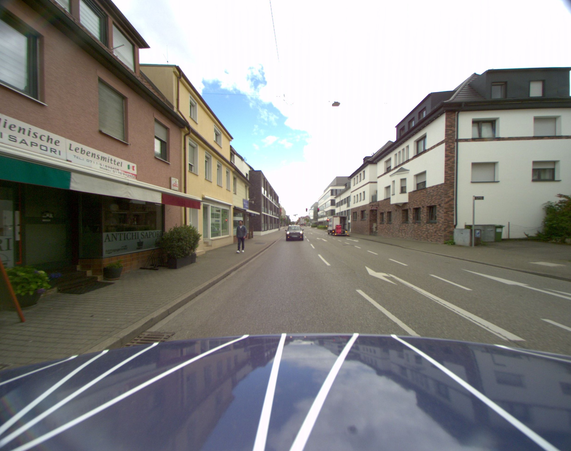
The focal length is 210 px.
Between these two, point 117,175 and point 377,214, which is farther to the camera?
point 377,214

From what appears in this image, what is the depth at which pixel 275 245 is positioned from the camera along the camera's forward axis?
18.0m

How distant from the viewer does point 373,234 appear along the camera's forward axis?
1095 inches

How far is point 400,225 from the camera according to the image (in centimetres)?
2064

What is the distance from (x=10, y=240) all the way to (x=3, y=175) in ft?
8.71

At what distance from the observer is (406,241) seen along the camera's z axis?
1723 centimetres

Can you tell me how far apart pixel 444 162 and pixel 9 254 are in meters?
19.7

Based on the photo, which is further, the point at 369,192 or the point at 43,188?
the point at 369,192

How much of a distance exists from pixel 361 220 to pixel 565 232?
20159 millimetres

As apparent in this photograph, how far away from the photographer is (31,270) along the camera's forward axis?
462cm

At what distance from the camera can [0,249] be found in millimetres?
3473

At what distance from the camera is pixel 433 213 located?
1631 centimetres

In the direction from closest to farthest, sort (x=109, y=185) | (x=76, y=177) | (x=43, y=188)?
1. (x=43, y=188)
2. (x=76, y=177)
3. (x=109, y=185)

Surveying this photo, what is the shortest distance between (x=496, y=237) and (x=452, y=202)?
3178 millimetres

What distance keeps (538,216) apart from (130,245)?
22.9 meters

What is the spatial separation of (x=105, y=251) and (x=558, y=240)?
74.1ft

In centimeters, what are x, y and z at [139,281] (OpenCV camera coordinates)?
(-418, 159, 605)

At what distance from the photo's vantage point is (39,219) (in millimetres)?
4751

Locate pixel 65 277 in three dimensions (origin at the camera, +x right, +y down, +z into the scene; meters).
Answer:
(-5.28, 1.25, 5.08)

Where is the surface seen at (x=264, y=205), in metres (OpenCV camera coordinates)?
(-3.46, -3.19, 34.42)

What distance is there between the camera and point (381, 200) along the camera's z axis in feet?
82.0

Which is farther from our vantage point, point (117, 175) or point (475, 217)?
point (475, 217)

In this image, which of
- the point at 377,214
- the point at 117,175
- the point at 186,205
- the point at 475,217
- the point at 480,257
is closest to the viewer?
the point at 117,175
